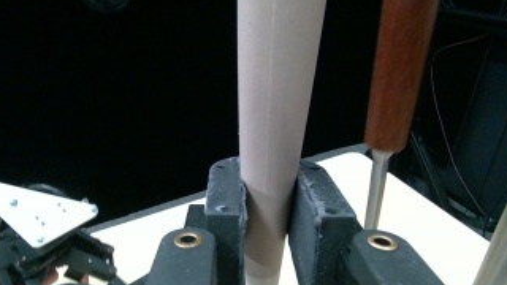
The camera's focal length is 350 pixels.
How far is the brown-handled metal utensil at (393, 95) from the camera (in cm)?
12.9
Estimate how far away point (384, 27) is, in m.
0.126
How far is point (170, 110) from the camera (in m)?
1.079
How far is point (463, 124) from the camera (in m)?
1.268
